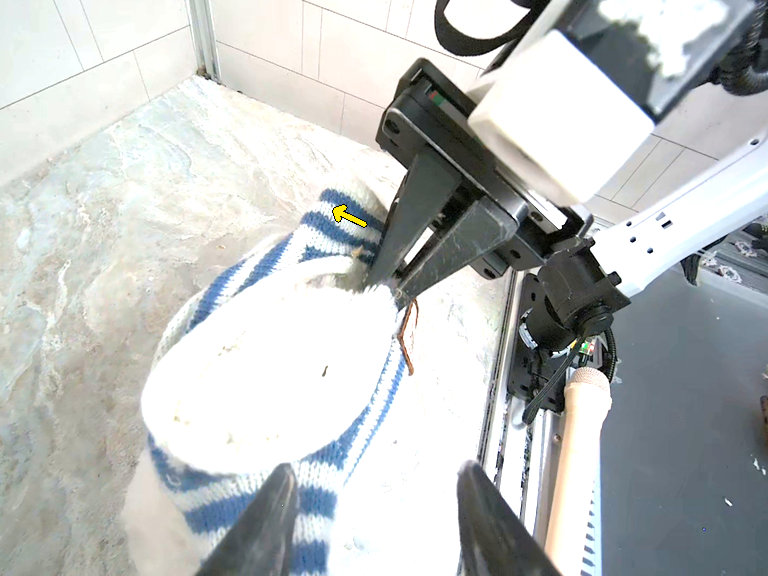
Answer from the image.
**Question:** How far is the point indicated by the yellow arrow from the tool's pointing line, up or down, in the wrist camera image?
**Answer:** Up: 3.4 cm

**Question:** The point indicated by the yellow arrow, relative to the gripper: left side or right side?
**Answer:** Left

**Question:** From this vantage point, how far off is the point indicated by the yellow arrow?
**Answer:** 17.5 cm

